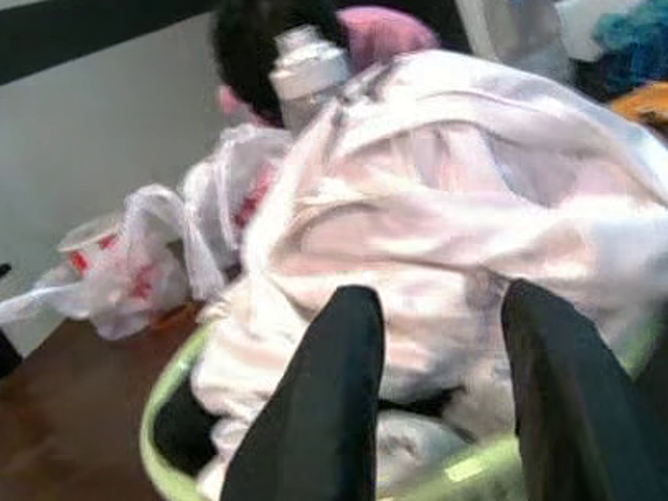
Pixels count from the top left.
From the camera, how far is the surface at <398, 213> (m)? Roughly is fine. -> 0.32 metres from the camera.
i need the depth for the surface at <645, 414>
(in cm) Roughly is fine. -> I'd estimate 7 centimetres.
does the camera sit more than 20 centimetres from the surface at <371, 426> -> no
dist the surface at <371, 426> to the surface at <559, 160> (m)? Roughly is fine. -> The distance is about 0.27 metres.
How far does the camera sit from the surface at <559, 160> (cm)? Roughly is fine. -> It's 32 centimetres away.
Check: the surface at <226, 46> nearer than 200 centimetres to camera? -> yes
